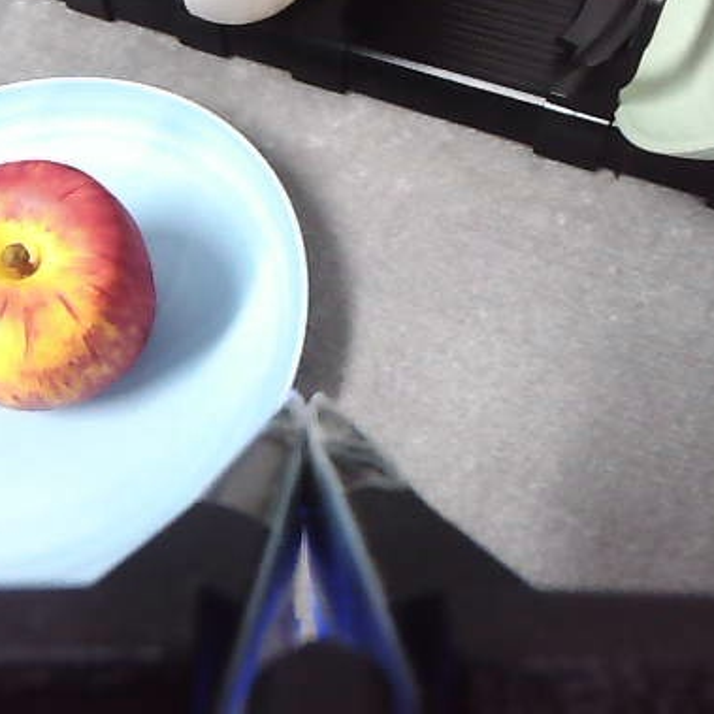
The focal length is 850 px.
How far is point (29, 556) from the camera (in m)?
0.259
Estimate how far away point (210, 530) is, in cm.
8.9
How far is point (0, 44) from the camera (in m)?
0.379
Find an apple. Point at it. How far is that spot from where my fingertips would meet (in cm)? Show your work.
Where the fingertips would meet: at (306, 423), depth ≈ 13.4 cm
Apple: at (31, 275), depth ≈ 24.2 cm
Forward = object depth - fingertip depth = 24.2 - 13.4 = 10.8 cm
Right of the fingertips ≈ -7.8 cm
Down from the fingertips ≈ -2.1 cm
Total distance = √(forward² + right² + down²) = √(10.8² + (-7.8)² + (-2.1)²) = 13.5 cm
